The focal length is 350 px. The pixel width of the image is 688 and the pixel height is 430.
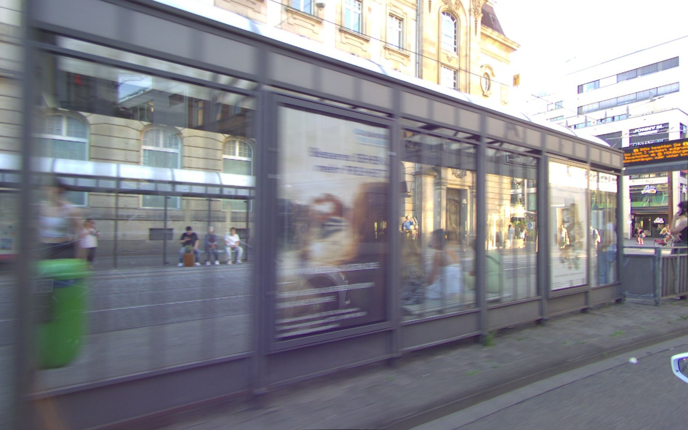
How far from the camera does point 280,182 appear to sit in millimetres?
2700

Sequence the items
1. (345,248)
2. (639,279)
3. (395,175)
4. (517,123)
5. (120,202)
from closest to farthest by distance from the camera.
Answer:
(345,248), (395,175), (517,123), (639,279), (120,202)

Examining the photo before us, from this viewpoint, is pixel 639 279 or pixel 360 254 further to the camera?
pixel 639 279

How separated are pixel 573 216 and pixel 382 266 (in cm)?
368

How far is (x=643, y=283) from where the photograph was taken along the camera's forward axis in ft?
19.2

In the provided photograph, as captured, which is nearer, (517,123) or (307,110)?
(307,110)

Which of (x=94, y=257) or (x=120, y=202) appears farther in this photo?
(x=120, y=202)

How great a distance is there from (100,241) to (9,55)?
99 centimetres

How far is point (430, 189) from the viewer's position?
23.8m

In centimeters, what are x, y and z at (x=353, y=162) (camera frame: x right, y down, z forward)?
(6, -47, 311)

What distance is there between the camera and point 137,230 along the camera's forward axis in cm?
1453

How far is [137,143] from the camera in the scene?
14.9 metres

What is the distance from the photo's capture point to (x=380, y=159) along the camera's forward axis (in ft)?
10.7

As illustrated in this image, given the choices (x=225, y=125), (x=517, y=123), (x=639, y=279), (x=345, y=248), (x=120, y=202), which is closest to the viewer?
(x=345, y=248)

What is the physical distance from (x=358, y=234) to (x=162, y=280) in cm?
720

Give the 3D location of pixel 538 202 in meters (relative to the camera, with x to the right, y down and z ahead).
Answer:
(2.55, -0.20, 4.69)

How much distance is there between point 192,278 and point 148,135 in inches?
299

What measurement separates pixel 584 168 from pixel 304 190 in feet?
15.7

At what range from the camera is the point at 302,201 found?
2.81 m

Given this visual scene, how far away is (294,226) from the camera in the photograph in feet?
9.12

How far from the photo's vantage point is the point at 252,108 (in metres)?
2.50

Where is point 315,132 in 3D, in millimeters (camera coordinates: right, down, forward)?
(-259, -673, 2883)

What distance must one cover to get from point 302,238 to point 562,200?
418cm
